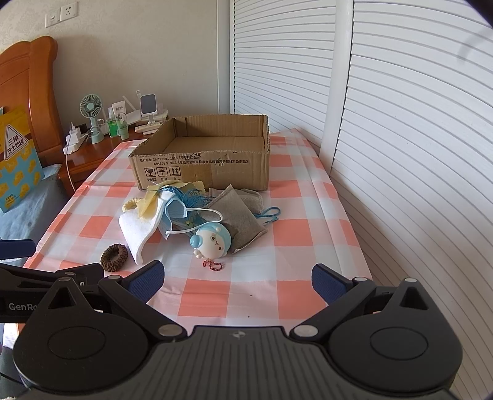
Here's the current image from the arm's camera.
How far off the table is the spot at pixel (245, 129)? ~2.9 centimeters
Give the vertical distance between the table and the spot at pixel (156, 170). ~4.6 centimeters
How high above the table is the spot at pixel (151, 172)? ~4.3 centimeters
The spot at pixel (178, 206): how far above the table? ~6.1 centimeters
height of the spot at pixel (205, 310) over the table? ~0.0 centimeters
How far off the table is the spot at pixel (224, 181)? ~2.2 centimeters
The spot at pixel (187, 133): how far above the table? ~2.2 centimeters
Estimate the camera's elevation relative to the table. ~23.4 centimeters
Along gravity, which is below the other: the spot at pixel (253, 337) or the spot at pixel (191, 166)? The spot at pixel (191, 166)
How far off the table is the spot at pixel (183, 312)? ~0.0 centimeters
